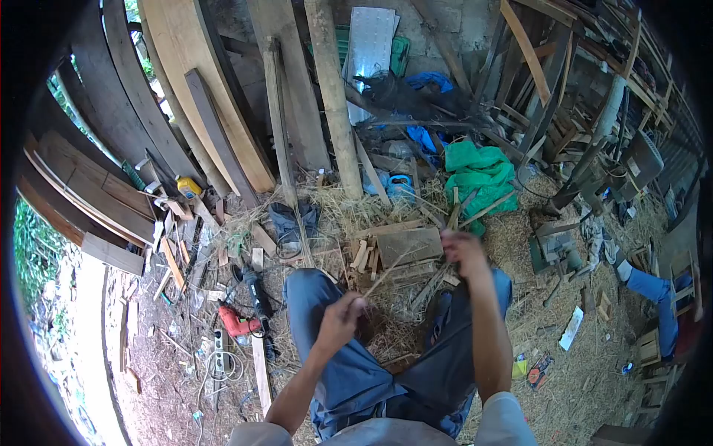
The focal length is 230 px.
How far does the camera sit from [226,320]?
810mm

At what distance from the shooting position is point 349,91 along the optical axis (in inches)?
38.02

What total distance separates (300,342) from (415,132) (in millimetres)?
957

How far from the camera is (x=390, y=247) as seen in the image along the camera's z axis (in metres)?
0.706

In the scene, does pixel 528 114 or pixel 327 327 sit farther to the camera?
pixel 528 114

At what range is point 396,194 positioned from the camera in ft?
3.166

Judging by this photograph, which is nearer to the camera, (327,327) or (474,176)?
(327,327)

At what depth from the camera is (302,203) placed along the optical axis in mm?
1026

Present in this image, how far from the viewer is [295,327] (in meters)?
0.442

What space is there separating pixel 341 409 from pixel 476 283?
0.384 m

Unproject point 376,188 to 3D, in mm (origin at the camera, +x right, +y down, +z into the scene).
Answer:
(49, -177, 989)

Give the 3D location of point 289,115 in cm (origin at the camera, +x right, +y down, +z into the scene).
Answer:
(-33.4, -50.3, 88.5)

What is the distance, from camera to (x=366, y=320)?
2.721 feet

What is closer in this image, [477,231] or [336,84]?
[336,84]

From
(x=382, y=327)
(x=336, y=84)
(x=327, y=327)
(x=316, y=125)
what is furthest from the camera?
(x=316, y=125)

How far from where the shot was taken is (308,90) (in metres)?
0.783

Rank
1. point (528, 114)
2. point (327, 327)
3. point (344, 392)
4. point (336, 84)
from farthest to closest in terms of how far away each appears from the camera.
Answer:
point (528, 114) → point (336, 84) → point (344, 392) → point (327, 327)

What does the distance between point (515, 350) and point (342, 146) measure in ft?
3.629

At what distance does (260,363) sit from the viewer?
0.764 meters

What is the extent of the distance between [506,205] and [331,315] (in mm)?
859

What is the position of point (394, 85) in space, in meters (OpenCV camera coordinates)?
(0.124, -0.620, 0.839)

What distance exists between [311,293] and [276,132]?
647mm

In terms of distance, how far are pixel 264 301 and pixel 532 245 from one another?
1.190 metres
